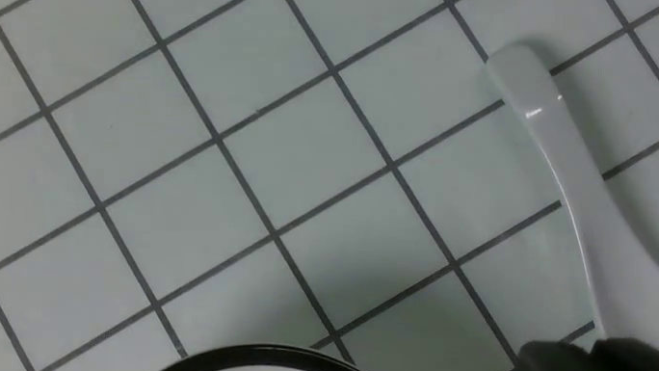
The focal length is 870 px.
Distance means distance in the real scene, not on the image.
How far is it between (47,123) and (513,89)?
6.37 inches

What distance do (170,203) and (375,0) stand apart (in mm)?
103

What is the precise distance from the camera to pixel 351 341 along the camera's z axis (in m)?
0.297

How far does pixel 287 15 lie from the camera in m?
0.311

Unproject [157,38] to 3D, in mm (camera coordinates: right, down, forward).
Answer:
(-61, -53, 306)

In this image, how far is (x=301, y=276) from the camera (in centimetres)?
29.9

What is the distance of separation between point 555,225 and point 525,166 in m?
0.022

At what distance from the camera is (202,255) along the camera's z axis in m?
0.297

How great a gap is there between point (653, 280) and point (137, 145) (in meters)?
0.179

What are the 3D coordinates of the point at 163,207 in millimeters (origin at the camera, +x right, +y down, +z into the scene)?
(-58, 8, 299)

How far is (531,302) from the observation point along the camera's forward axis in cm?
30.3

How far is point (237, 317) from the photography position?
0.295 meters

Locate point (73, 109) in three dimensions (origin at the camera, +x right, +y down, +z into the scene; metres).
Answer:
(-0.090, -0.027, 0.301)

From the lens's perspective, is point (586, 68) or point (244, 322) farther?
point (586, 68)

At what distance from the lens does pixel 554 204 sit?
12.11 inches

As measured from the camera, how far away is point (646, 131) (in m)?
0.314

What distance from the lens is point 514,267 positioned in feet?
0.997

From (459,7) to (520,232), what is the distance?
0.082 meters

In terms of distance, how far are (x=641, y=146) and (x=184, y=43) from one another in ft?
0.534
